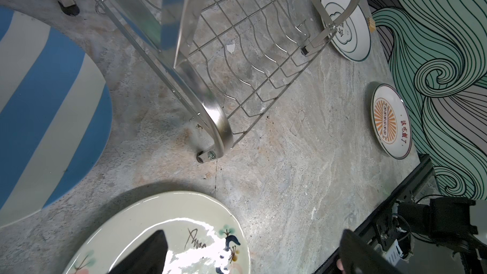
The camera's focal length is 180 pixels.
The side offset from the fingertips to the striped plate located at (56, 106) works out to 0.21 meters left.
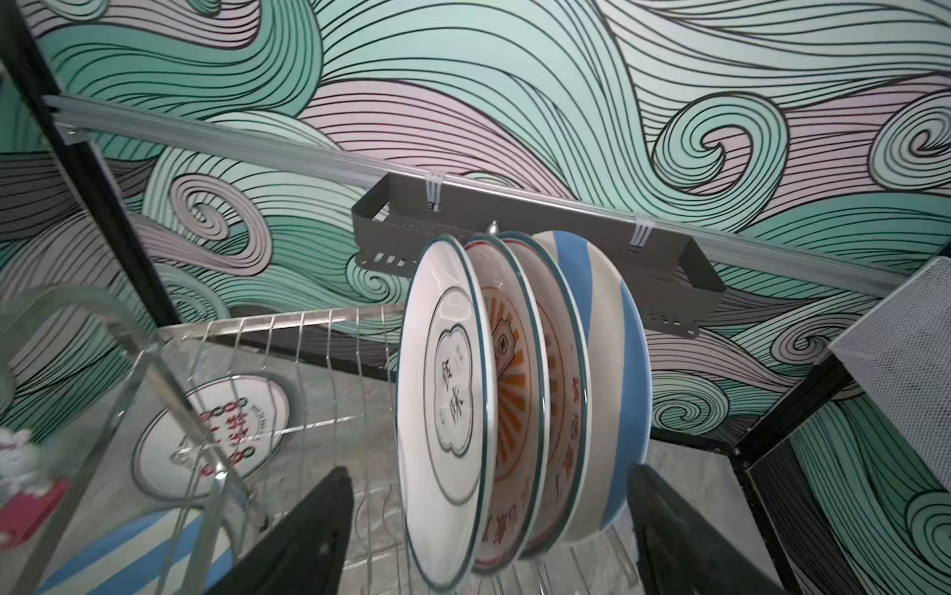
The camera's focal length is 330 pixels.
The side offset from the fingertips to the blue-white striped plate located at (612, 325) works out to 0.07 meters right.
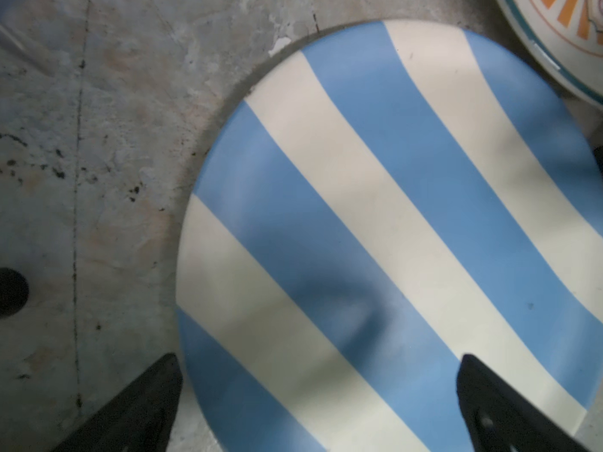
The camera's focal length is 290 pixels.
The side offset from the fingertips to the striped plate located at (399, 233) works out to 0.04 meters right.
